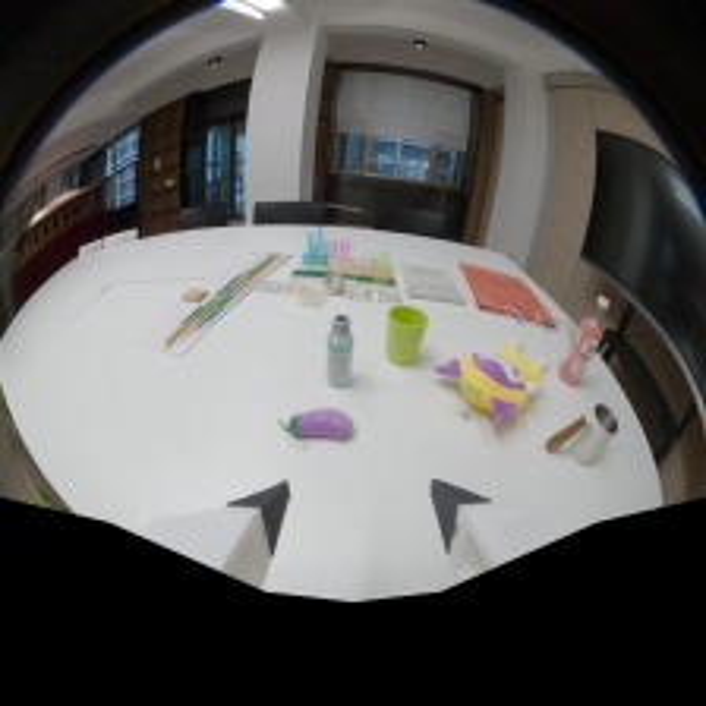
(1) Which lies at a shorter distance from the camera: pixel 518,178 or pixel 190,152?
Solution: pixel 518,178
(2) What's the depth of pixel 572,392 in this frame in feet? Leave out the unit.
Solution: 1.5
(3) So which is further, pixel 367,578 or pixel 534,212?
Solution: pixel 534,212
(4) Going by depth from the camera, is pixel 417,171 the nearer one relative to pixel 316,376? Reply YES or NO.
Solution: NO
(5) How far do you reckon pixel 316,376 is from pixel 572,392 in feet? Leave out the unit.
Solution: 1.8
